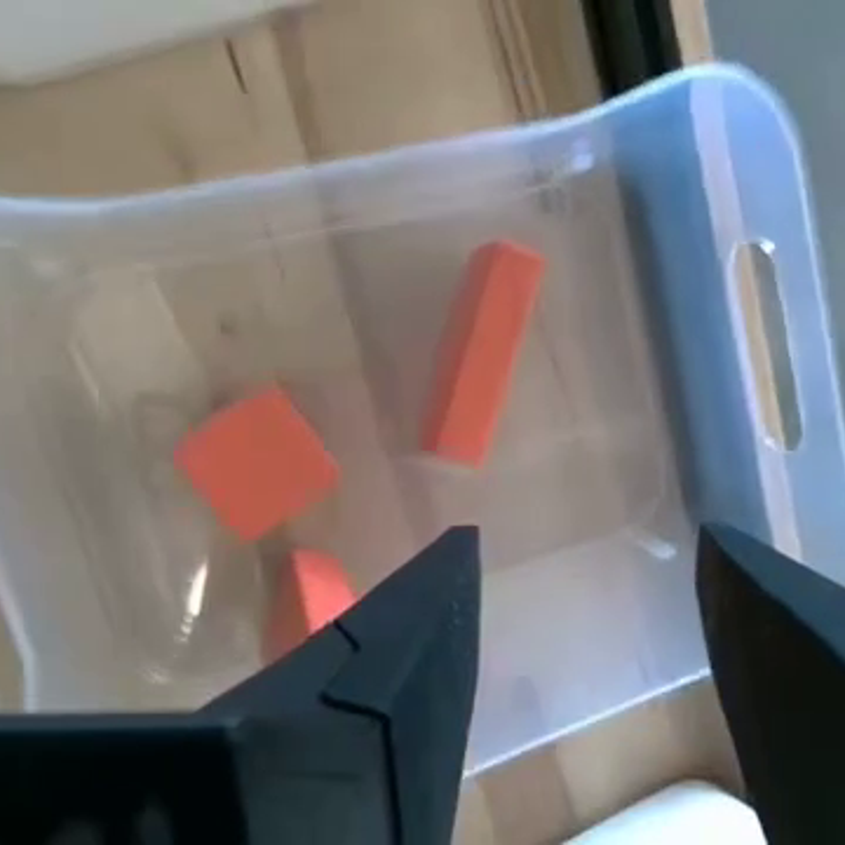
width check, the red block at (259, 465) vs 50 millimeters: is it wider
nope

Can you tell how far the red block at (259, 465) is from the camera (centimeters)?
around 19.0 centimeters

